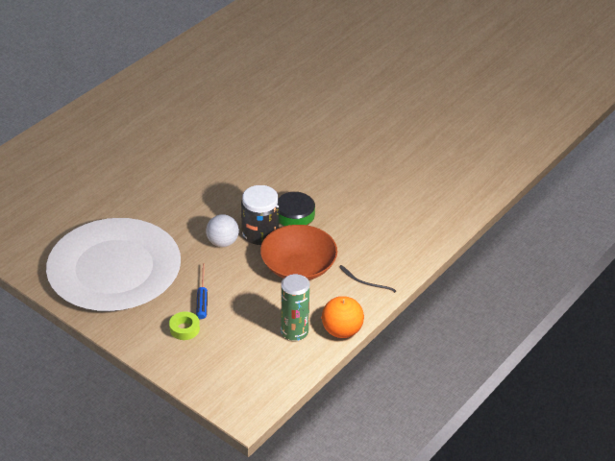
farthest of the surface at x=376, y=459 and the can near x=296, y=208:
The surface at x=376, y=459
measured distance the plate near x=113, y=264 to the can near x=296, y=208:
39 cm
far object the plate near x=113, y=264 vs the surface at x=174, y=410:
The surface at x=174, y=410
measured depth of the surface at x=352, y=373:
343 cm
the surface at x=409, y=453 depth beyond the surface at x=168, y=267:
73 cm
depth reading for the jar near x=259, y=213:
250 cm
